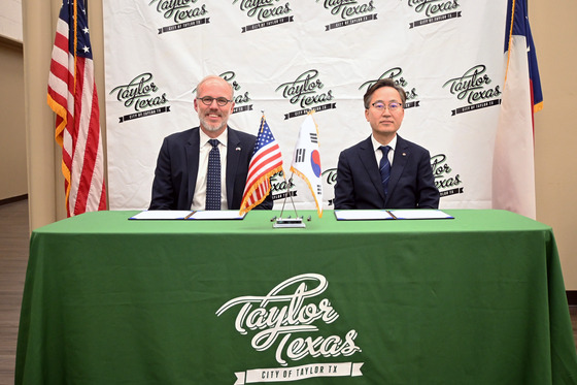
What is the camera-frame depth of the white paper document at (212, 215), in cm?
205.5
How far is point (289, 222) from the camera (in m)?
1.804
